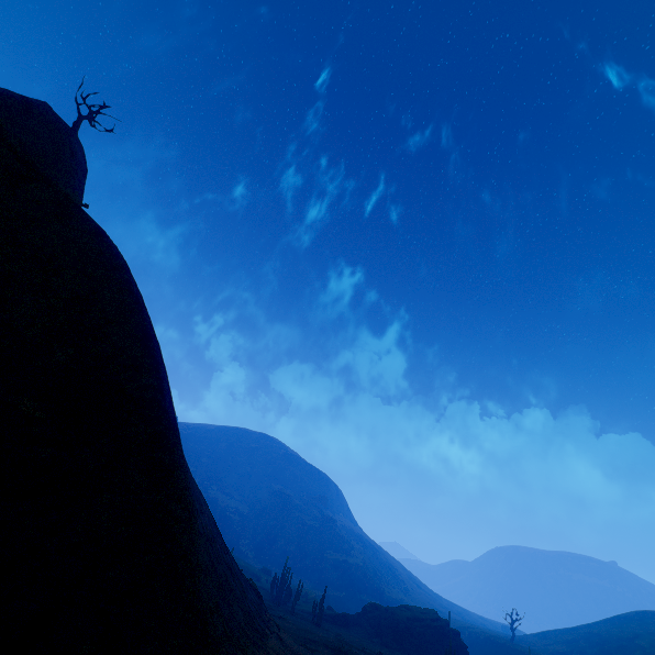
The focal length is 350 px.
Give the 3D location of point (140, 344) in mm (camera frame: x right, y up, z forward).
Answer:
(-5938, -525, 11249)

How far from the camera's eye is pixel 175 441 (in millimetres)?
10139

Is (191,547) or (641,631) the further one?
(641,631)

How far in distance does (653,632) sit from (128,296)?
114 meters

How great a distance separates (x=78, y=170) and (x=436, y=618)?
212ft

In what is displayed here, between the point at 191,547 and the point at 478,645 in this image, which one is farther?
the point at 478,645

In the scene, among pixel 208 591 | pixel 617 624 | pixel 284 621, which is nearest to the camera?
pixel 208 591

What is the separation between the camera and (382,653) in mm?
35012

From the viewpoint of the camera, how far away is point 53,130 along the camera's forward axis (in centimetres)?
1854

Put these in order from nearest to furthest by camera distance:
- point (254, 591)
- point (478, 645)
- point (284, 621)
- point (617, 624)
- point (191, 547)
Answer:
point (191, 547) → point (254, 591) → point (284, 621) → point (478, 645) → point (617, 624)

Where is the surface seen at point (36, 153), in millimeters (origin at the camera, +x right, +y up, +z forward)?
(-13792, 8311, 16572)

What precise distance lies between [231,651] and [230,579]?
9.51 m

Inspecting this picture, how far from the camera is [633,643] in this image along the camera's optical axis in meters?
69.3

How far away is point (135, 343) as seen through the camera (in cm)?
1115

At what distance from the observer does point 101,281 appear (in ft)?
36.7

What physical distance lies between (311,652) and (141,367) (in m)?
26.8

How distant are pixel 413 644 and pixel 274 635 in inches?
1347

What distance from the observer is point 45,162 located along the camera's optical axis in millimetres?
16892

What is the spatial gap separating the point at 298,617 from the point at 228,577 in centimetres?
3321

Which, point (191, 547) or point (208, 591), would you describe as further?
point (208, 591)

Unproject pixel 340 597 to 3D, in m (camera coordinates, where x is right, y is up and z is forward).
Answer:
(2.82, -56.26, 75.18)

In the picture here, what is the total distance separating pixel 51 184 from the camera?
12.2 metres

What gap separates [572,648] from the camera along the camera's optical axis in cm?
7370
